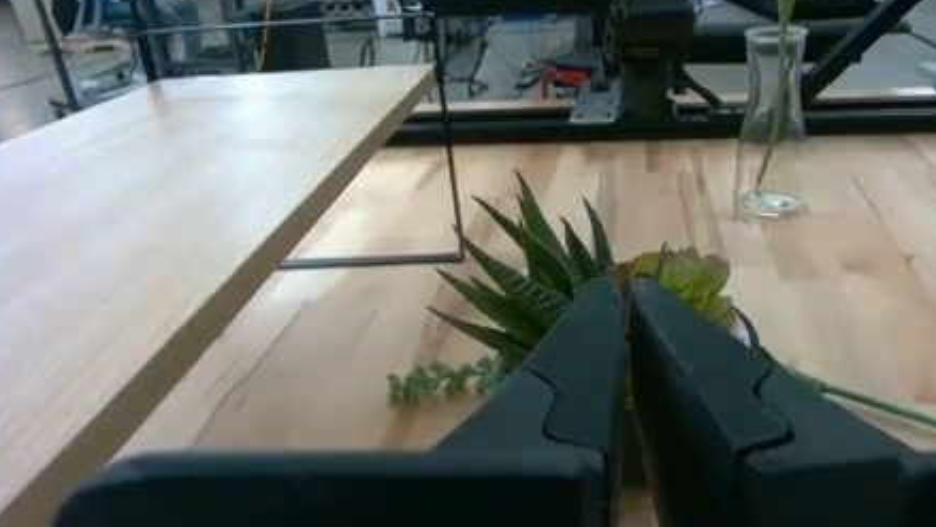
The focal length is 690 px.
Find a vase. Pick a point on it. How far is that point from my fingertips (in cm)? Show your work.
Where the fingertips would meet: at (626, 308), depth ≈ 11.0 cm
Vase: at (766, 184), depth ≈ 60.2 cm
Forward = object depth − fingertip depth = 60.2 − 11.0 = 49.2 cm
Right of the fingertips ≈ 16.8 cm
Down from the fingertips ≈ -2.2 cm
Distance = √(forward² + right² + down²) = √(49.2² + 16.8² + (-2.2)²) = 52.0 cm
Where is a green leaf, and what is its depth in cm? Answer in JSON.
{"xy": [497, 306], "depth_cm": 30.3}
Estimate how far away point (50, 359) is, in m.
0.177
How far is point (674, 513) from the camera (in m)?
0.078
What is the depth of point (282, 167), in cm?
30.5
